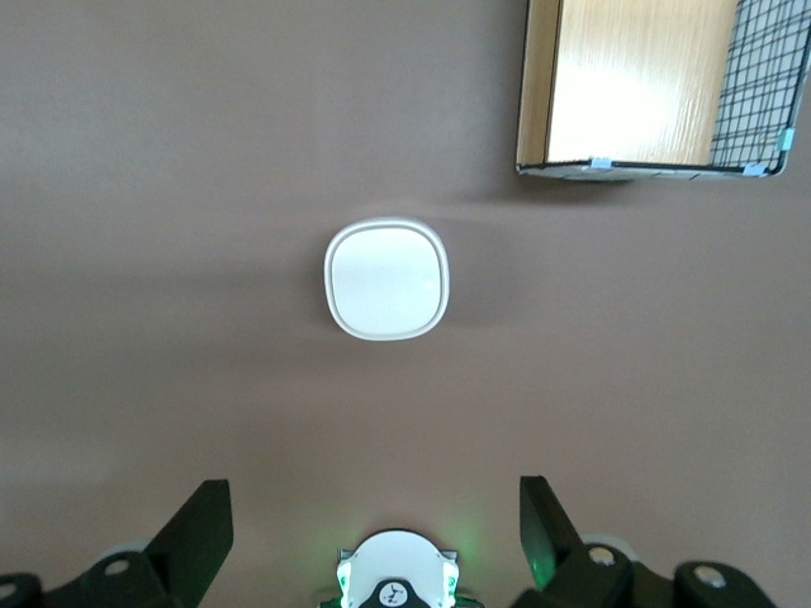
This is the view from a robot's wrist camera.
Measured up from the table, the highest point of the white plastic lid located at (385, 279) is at 14.3 cm.
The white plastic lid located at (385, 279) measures 13.0 cm across.
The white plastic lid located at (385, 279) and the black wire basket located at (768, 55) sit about 39.4 cm from each other.
